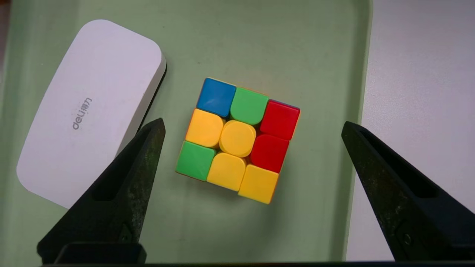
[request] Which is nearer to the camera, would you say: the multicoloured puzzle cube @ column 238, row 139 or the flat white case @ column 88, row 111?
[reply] The multicoloured puzzle cube, by the look of it.
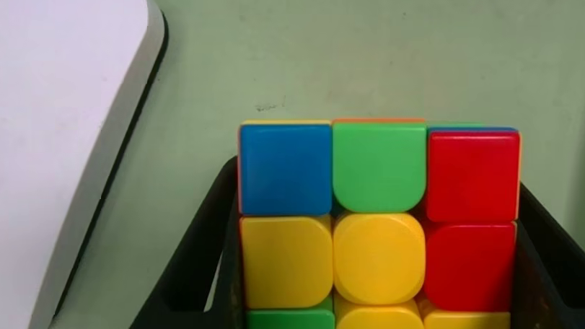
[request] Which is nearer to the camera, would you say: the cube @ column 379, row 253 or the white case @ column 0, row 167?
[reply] The cube, by the look of it.
